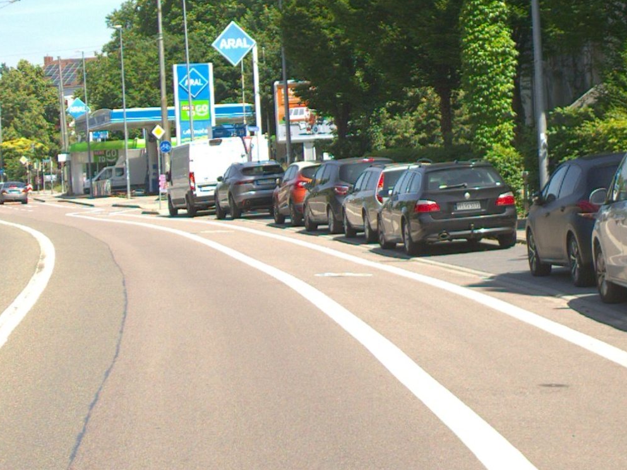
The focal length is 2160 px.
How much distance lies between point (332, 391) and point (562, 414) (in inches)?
71.2

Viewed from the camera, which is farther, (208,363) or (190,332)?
(190,332)

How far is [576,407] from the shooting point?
45.3ft

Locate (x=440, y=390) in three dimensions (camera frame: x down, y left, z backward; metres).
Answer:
(1.05, -0.86, -14.71)

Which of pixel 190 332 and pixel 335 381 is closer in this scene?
pixel 335 381

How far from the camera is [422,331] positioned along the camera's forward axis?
63.6 ft

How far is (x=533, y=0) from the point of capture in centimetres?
4925

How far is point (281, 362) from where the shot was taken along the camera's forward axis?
16.7m

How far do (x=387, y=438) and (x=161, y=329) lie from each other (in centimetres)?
765

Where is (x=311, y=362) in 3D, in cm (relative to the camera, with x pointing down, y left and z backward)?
(97, 2, -1664)

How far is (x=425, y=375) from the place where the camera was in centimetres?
1568

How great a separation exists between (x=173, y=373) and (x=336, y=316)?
19.0 ft

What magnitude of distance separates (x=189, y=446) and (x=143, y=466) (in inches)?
31.7

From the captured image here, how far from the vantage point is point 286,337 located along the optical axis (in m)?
18.9

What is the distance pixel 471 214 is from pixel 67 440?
2350 cm

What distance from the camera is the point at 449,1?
165 ft

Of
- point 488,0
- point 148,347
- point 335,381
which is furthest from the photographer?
point 488,0

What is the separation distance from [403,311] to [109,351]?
195 inches

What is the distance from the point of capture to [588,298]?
23.3 meters

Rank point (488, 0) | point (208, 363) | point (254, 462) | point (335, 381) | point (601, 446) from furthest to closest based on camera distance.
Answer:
1. point (488, 0)
2. point (208, 363)
3. point (335, 381)
4. point (601, 446)
5. point (254, 462)

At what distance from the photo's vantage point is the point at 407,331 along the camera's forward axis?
19326 millimetres

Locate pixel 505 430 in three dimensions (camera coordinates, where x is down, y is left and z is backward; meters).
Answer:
(1.13, -1.11, -12.63)

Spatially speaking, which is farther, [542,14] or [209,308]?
[542,14]
